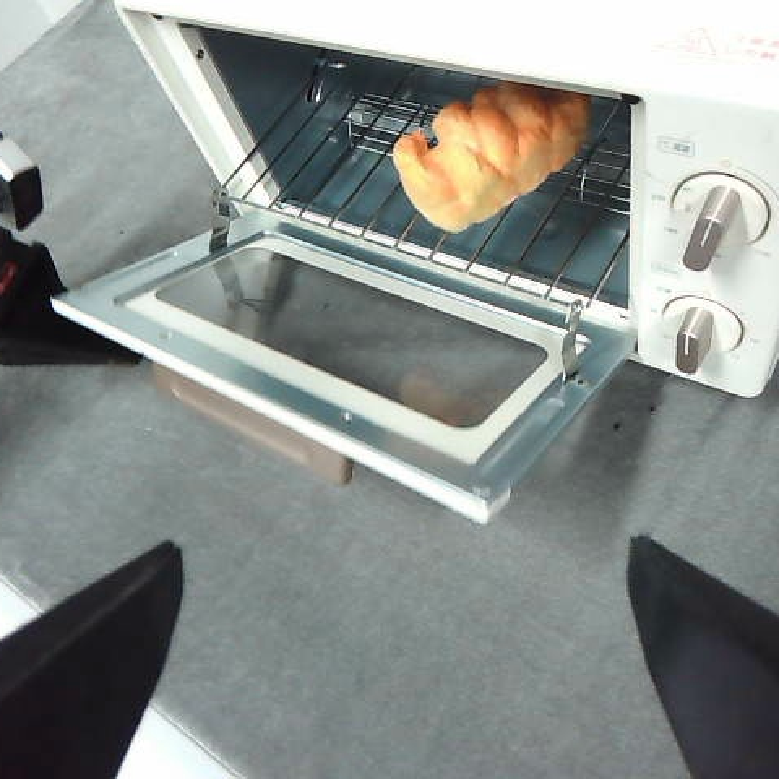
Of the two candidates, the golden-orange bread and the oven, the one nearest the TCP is the golden-orange bread.
